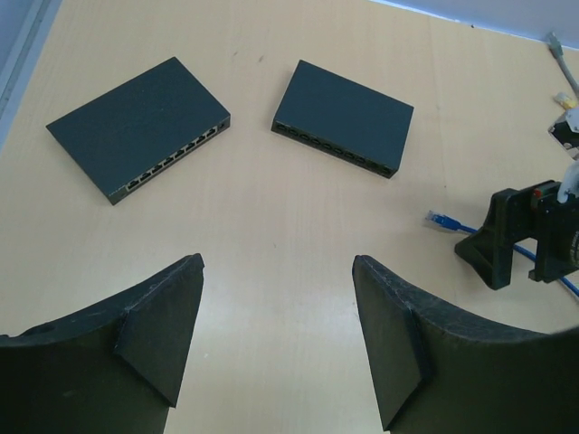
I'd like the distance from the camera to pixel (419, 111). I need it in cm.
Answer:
47.5 cm
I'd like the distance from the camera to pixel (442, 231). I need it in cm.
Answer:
42.1 cm
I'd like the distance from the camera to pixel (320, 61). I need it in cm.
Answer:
47.0 cm
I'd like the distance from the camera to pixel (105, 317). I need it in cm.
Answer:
8.1 cm
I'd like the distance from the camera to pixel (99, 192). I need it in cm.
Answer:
35.8 cm
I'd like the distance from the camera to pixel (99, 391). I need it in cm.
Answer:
7.0 cm
